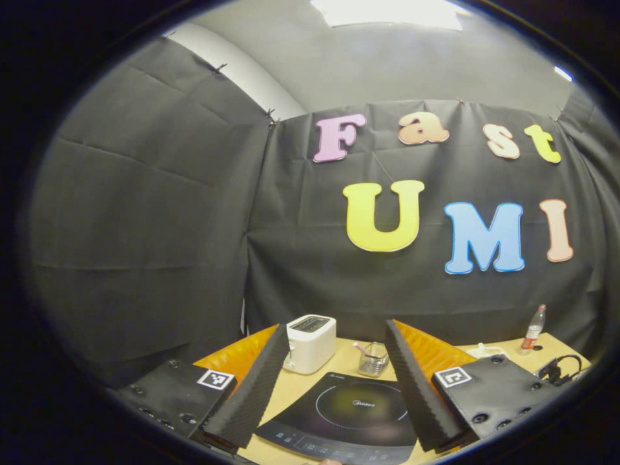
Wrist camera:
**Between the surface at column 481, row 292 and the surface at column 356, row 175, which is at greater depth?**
the surface at column 356, row 175

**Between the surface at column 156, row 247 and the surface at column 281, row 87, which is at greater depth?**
the surface at column 281, row 87

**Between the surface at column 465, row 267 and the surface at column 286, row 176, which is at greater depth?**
the surface at column 286, row 176

